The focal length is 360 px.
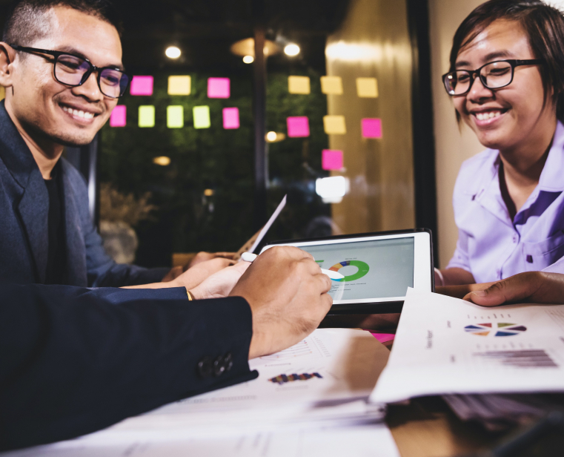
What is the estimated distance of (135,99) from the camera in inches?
98.1

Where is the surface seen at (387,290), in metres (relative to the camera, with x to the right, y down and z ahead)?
(0.22, 0.13, 0.76)

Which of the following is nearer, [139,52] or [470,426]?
[470,426]

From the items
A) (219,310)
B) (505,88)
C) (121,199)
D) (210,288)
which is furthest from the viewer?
(121,199)

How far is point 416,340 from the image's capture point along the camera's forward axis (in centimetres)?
42

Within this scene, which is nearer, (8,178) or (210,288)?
(210,288)

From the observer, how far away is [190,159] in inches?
115

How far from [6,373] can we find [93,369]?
0.24 feet

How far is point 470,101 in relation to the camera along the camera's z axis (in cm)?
116

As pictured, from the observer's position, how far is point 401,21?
216 centimetres

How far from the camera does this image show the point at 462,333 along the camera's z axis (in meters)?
0.44

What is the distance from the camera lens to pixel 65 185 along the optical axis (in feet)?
4.46

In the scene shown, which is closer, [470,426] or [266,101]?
[470,426]

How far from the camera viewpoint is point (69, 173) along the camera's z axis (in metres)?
1.45

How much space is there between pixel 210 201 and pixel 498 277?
220cm

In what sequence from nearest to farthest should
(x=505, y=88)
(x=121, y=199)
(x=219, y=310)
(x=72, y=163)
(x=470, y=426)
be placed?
(x=470, y=426) → (x=219, y=310) → (x=505, y=88) → (x=72, y=163) → (x=121, y=199)

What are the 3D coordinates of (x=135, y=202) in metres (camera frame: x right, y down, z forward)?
(-1.17, -0.21, 2.89)

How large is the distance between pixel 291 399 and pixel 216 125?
2.57 metres

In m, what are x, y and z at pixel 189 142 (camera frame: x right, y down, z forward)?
(-0.76, -0.71, 2.96)

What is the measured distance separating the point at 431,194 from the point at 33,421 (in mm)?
2005

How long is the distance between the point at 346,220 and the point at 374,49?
1162 millimetres

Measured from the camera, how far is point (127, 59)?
2.32 m

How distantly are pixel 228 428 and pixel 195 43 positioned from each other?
288 cm
